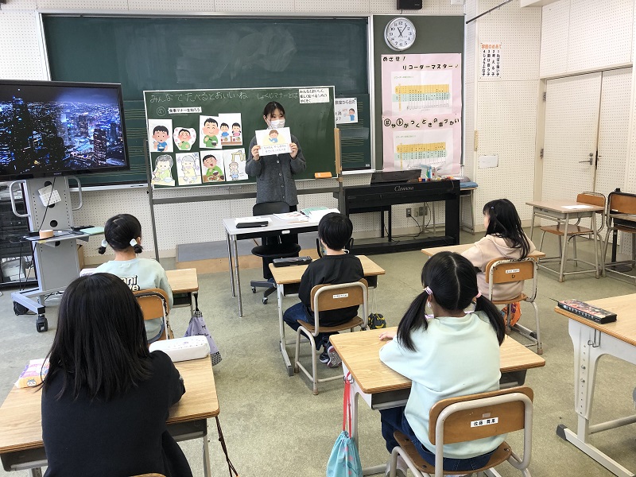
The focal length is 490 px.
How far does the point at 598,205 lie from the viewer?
4945mm

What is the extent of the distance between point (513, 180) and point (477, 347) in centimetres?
609

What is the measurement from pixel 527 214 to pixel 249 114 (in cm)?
431

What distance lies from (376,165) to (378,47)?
1.47m

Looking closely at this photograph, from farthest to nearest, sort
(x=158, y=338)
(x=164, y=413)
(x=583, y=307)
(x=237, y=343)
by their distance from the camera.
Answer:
(x=237, y=343)
(x=158, y=338)
(x=583, y=307)
(x=164, y=413)

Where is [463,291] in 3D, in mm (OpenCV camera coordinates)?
(467, 170, 1588)

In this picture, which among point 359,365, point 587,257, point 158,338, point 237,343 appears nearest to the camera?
point 359,365

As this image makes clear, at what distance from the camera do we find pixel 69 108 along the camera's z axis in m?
4.40

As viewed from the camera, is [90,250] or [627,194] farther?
[90,250]

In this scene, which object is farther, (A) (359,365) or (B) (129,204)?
(B) (129,204)

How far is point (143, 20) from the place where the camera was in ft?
18.0

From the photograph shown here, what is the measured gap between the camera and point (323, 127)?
235 inches

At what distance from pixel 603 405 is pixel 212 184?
14.5ft

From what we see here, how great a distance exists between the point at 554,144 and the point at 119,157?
5.62 metres

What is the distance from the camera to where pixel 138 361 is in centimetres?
129

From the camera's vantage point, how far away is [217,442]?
2500mm

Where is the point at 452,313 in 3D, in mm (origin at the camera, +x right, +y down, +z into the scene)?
(444, 248, 1628)

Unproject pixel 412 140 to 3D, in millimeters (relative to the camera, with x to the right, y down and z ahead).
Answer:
(1254, -1307, 6570)

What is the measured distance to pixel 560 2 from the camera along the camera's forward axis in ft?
20.9

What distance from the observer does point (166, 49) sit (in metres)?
5.60

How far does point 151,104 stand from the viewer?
5.47m

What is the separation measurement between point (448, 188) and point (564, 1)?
2.84 meters

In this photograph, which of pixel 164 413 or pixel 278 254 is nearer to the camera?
pixel 164 413
